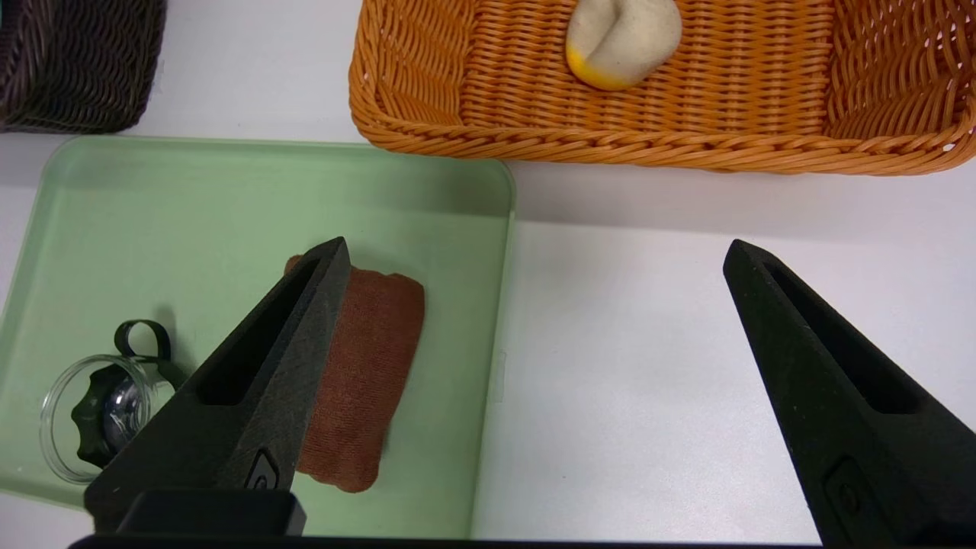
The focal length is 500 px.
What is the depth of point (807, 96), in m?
0.28
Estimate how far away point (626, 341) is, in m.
0.30
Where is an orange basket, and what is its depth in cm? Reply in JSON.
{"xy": [610, 141], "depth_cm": 22.5}
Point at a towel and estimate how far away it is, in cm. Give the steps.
Position in the image: (367, 367)
Edge pixels: (334, 486), (394, 273)
Apparent size = √((394 - 334)² + (486 - 273)²) = 221 px
Real size ≈ 12.0 cm
Depth = focal length · real size / apparent size = 500 · 12.0 / 221 = 27.1 cm
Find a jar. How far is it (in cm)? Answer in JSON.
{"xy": [98, 415], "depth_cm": 32.4}
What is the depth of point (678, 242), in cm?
30.3
